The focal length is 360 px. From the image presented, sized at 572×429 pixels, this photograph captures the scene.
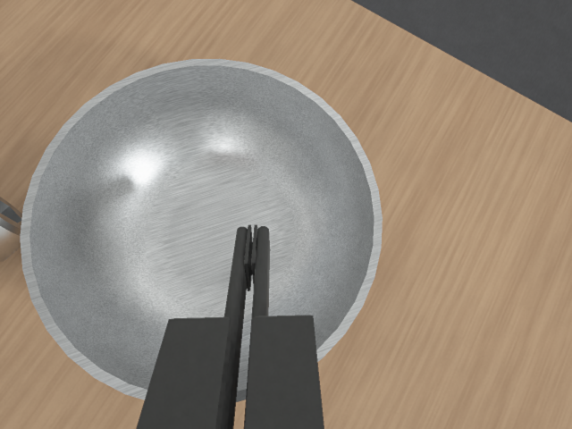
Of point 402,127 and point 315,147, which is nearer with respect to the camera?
point 315,147

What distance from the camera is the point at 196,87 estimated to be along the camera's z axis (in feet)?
0.481

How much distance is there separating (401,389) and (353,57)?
0.168m

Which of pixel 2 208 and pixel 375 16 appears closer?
pixel 2 208

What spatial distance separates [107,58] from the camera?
185 millimetres

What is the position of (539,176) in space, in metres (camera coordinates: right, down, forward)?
(0.132, -0.020, 0.185)

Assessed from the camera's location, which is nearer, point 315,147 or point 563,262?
point 315,147

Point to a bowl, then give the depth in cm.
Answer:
(180, 206), 16.5 cm

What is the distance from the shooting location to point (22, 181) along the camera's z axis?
0.166 meters

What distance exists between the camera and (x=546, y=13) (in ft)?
4.417

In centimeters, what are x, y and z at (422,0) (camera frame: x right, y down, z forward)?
(50.7, -79.6, 132.2)

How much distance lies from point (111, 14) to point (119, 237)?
0.126 metres

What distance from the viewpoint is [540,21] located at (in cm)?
133.6

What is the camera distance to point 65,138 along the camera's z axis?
127mm

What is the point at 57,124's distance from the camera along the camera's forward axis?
0.572ft

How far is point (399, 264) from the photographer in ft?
0.555

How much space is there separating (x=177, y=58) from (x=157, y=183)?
7.2cm

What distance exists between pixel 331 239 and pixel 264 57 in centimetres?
10.7
